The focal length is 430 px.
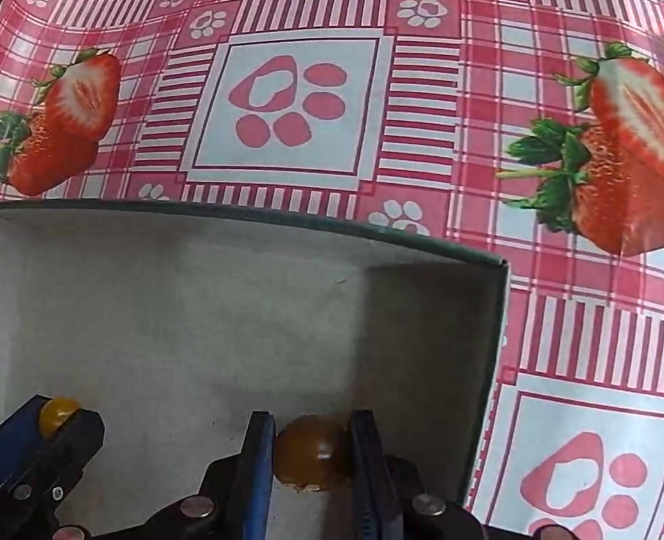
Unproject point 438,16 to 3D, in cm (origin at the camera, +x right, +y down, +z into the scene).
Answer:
(4.3, -10.3, 14.6)

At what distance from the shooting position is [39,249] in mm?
167

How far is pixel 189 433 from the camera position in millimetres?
136

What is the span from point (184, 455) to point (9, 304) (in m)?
0.117

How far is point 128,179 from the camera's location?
0.549ft

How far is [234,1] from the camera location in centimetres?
17.3

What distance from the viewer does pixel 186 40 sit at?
17.5cm

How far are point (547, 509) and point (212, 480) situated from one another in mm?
102

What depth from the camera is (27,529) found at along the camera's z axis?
78mm

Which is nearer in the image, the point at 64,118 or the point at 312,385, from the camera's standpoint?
the point at 312,385

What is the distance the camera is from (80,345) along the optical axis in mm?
153

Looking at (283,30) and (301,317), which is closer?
(301,317)

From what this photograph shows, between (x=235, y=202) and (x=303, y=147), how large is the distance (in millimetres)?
32

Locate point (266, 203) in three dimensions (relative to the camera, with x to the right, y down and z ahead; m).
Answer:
(-0.023, -0.024, 0.149)

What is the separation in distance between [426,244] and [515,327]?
46mm

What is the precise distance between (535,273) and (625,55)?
4.08 inches

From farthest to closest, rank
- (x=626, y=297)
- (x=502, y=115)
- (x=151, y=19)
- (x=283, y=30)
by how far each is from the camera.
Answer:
1. (x=151, y=19)
2. (x=283, y=30)
3. (x=502, y=115)
4. (x=626, y=297)

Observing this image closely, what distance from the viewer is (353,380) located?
12.8 cm

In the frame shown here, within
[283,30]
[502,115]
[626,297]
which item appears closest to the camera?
[626,297]

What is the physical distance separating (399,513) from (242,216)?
81 mm

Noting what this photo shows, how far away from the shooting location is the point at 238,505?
7.4 centimetres

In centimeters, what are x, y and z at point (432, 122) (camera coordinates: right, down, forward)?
(3.5, -5.2, 14.0)

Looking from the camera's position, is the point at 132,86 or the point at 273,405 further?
the point at 132,86
